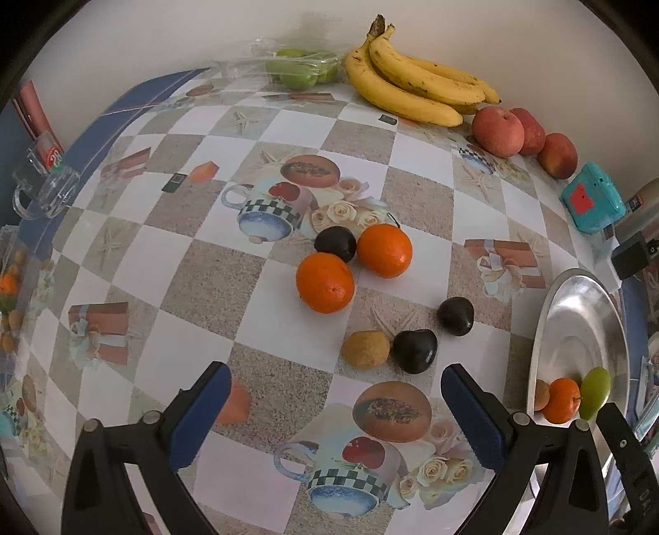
For this photo, is the spot at pixel (185, 211) or the spot at pixel (457, 384) closer to the camera?
The spot at pixel (457, 384) is closer to the camera.
Need the farther of the dark fruit near (415, 351) and the spot at pixel (291, 132) from the camera.
Farther: the spot at pixel (291, 132)
Determine whether the spot at pixel (540, 215) or the worktop near (255, 313) is closer to the camera.
Closer: the worktop near (255, 313)
Depth to the spot at pixel (536, 288), please.
18.3 centimeters from the camera.
Checking: how far is the spot at pixel (192, 251) from my camera right now?
Maybe 17.0 centimeters.
I want to know how far the spot at pixel (286, 450) is from the camera.
Looks like 12.8 centimeters.
